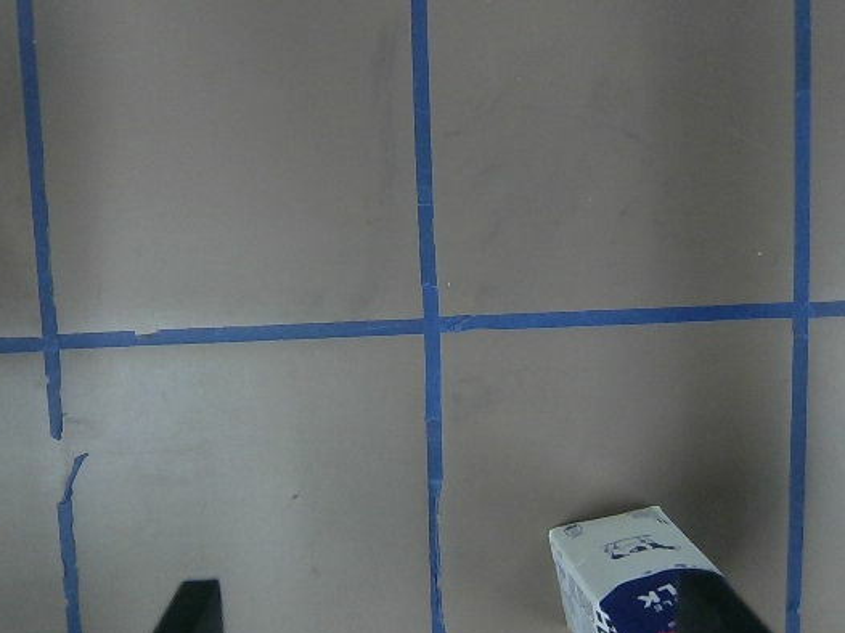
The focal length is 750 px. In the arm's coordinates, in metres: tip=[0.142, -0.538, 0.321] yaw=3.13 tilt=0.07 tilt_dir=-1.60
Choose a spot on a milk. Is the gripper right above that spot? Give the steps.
Milk: at (635, 595)
Spot straight below the gripper: (409, 390)
Error right in the image ≈ 0.109 m
Error up in the image ≈ -0.091 m
Image right, in the arm's axes = (cos(yaw), sin(yaw)) = (cos(3.13), sin(3.13)) = (-1.000, 0.012)
Image up, in the arm's axes = (-sin(yaw), cos(yaw)) = (-0.012, -1.000)
Move = error right * image right + error up * image up = 0.109 * (-1.000, 0.012) + (-0.091) * (-0.012, -1.000) = (-0.108, 0.092) m
Target = tip + move = (0.142, -0.538) + (-0.108, 0.092) = (0.034, -0.446) m
Length of the move = sqrt((-0.108)^2 + 0.092^2) = 0.142 m
Lined up (within 0.02 m)? 0.142 >= 0.02, so no
